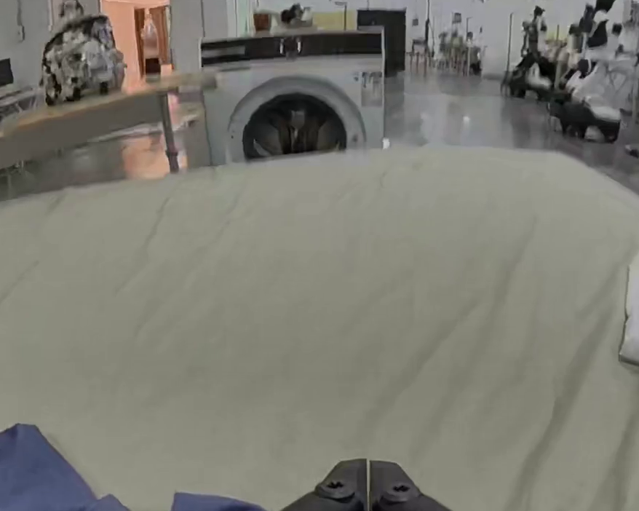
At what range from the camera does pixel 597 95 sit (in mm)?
3337

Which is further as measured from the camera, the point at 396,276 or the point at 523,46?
the point at 523,46

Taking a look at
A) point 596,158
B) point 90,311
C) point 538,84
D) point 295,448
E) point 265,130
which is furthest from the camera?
point 538,84

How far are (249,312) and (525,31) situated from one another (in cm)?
705.5

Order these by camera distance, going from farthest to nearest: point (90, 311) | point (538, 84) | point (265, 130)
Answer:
1. point (538, 84)
2. point (265, 130)
3. point (90, 311)

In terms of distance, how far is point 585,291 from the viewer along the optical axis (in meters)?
0.387

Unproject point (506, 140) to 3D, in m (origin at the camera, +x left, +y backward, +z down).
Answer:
(-1.692, -3.450, -1.086)

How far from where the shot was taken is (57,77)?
104.8 centimetres

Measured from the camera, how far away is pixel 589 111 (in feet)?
10.530

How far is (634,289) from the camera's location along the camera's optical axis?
36.6 cm

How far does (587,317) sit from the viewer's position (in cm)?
35.1

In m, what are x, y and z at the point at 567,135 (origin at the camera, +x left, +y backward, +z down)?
(-2.448, -3.553, -1.257)

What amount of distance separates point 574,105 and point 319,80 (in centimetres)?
327.3

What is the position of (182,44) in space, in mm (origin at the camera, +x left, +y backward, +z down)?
(2075, -5460, -3111)

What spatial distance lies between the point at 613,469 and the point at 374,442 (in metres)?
0.175

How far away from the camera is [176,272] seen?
0.478 meters

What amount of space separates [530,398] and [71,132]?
1.186m

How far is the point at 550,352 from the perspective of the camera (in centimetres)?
31.8

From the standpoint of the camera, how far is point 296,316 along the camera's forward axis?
0.395 m

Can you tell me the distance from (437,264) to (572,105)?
391.2cm

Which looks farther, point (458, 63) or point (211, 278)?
point (458, 63)

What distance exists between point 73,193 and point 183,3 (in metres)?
5.823

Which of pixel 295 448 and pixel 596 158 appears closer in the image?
pixel 295 448
